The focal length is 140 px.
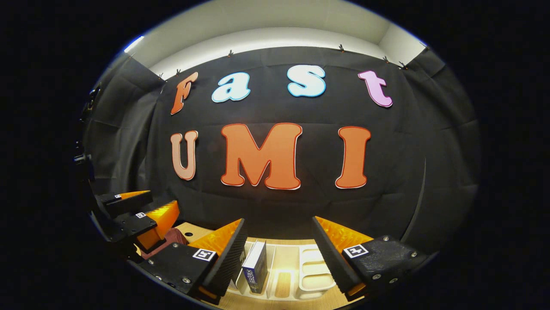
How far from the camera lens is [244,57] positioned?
644 millimetres

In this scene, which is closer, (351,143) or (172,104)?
(351,143)

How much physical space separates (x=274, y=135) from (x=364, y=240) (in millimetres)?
502

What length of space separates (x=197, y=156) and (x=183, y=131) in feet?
0.737

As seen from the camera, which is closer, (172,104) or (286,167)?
(286,167)

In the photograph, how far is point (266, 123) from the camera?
0.555m

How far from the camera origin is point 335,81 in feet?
1.715

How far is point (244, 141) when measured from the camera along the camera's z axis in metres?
0.562

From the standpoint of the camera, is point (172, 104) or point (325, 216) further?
point (172, 104)

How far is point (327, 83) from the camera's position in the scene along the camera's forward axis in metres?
0.529

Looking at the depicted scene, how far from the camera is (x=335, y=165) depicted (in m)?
0.501

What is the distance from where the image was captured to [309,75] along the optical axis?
0.553 metres

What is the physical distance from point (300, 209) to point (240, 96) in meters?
0.669

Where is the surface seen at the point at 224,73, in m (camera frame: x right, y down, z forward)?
(-0.332, -0.610, 0.666)

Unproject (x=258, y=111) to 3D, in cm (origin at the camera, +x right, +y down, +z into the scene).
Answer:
(-8.0, -23.5, 57.3)

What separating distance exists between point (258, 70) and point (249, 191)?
724 millimetres

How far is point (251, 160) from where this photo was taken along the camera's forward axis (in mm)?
554
